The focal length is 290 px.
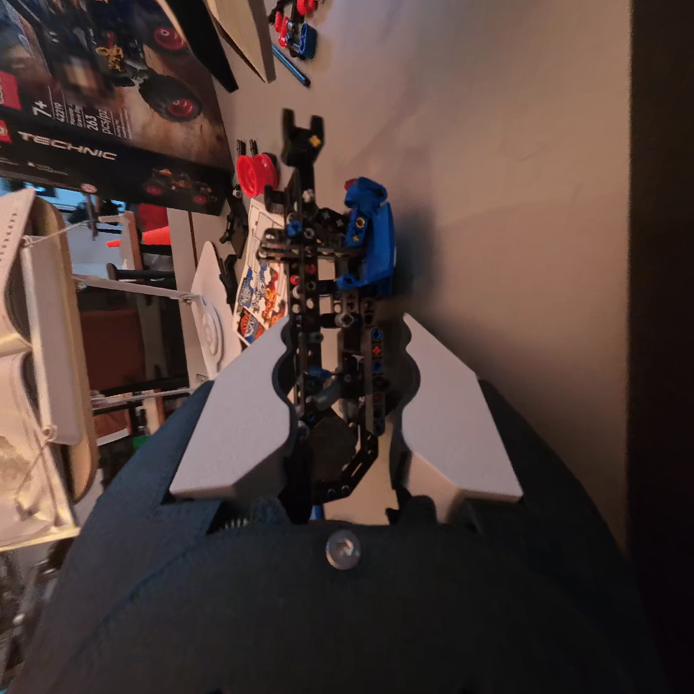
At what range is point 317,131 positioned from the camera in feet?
0.396

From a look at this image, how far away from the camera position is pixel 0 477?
0.909 ft

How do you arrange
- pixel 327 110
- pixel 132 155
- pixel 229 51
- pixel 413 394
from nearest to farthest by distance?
pixel 413 394 → pixel 327 110 → pixel 132 155 → pixel 229 51

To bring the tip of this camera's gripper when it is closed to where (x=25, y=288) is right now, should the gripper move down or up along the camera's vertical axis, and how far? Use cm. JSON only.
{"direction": "up", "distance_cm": 4.1}

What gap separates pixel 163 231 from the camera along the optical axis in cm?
273.3

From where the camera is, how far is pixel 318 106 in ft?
0.653

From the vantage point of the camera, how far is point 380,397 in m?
0.142

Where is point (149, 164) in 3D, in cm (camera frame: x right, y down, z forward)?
(-18.7, -17.3, 27.5)

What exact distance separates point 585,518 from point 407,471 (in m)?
0.035

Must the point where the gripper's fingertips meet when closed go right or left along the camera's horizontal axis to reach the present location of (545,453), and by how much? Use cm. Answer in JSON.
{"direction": "right", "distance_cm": 4.7}

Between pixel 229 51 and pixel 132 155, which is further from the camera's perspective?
pixel 229 51

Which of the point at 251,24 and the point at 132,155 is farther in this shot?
the point at 132,155

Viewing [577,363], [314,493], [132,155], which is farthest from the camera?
[132,155]

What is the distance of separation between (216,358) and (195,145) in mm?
257

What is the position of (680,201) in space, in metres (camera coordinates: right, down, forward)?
(0.085, -0.037, 0.075)

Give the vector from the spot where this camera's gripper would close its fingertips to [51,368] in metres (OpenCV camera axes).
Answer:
(-0.279, 0.036, 0.124)

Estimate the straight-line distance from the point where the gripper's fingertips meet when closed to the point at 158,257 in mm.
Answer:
2533

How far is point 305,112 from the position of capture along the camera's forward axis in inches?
8.26

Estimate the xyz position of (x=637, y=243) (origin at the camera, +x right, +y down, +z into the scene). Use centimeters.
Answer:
(8.7, -3.1, 8.8)

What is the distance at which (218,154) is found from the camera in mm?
306

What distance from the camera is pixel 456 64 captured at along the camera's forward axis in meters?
0.127

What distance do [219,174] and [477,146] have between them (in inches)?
11.11

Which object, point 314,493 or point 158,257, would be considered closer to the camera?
point 314,493

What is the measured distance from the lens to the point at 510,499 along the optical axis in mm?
60

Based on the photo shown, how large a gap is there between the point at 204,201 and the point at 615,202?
36.6 cm

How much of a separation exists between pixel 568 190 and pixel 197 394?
143 mm

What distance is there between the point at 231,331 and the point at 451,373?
13.29 inches
